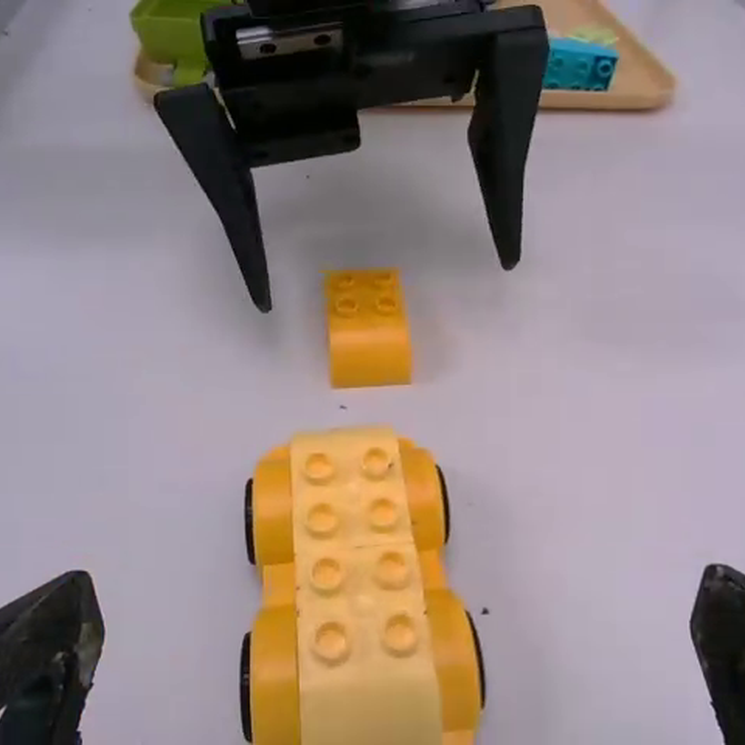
**Can you tell me the distance from the gripper's fingers to the yellow block at [370, 689]? Roughly is fine.**
The fingertips are 6 cm from the yellow block at [370, 689].

**what's the side-to-side gap from the fingers to the blue block at [581, 65]
Roughly is fine.**
My estimate is 12 cm to the right.

**Shift needed to aim at the black wheel at [246, 720], excluding any forward motion? Roughly is fine.**
4 cm to the left and 7 cm down, roughly.

**how much further does the gripper need to advance to be level with the blue block at [581, 65]
Roughly is fine.**
Close to 39 cm.

